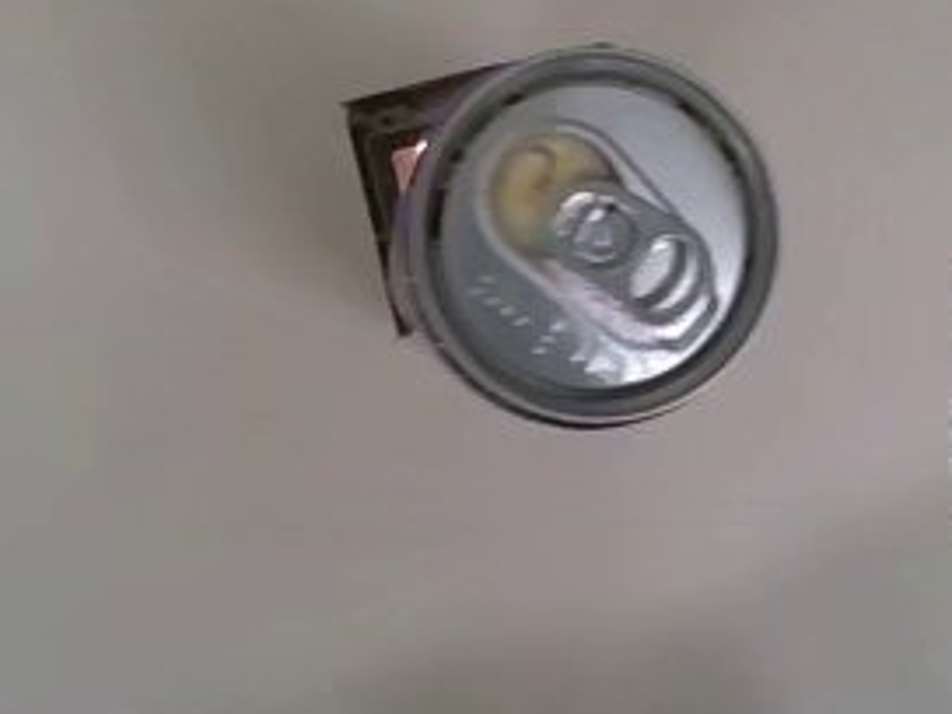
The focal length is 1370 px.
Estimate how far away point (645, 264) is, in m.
0.198
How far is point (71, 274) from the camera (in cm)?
33.3
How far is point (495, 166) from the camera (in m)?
0.198
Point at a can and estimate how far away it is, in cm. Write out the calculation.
Pixel: (582, 225)
Endpoints: (504, 407), (673, 68)
Size in pixels = sqrt((673 - 504)**2 + (407 - 68)**2) = 379 px
Real size ~ 5.5 cm
Distance = focal length * real size / size in pixels = 1370 * 5.5 / 379 = 19.9 cm
